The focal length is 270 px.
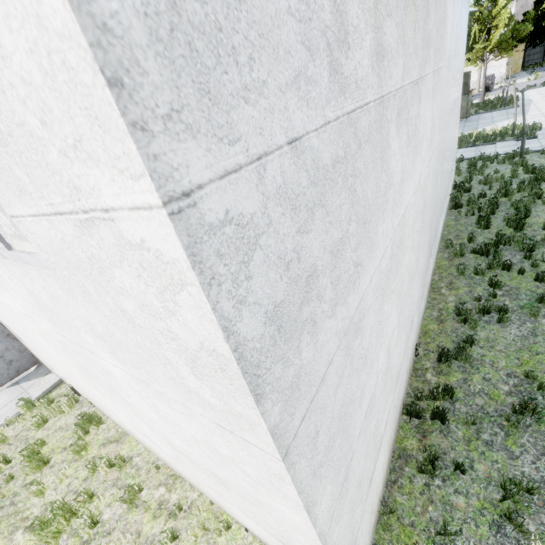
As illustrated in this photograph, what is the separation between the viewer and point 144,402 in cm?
263

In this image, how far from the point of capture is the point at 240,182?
36.9 inches

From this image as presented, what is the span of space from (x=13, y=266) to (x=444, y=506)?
19.9 feet

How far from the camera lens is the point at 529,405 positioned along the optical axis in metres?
4.63

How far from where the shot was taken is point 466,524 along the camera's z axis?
12.4ft

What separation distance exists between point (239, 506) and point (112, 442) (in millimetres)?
4598

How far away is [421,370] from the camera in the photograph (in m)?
5.84

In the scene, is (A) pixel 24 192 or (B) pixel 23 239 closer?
(A) pixel 24 192

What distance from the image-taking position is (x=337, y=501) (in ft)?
7.41

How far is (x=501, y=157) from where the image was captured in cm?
1477

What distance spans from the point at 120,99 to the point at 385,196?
2.48 m

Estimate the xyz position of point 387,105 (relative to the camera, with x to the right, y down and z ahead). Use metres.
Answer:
(1.01, -1.46, 2.38)

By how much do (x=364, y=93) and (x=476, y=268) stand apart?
790cm

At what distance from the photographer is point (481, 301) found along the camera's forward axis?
22.9 ft

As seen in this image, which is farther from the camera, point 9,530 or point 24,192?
point 9,530

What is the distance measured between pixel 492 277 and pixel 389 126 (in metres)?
7.42

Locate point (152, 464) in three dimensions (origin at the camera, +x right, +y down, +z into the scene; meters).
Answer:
(-2.47, 3.94, 5.59)

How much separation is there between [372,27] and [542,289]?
26.7 feet

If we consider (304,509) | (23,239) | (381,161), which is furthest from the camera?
(23,239)

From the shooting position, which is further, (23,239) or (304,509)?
(23,239)

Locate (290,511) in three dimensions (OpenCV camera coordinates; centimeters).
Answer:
(13, 170, 193)

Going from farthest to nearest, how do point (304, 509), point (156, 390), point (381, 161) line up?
point (381, 161), point (156, 390), point (304, 509)

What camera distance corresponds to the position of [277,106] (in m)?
1.07
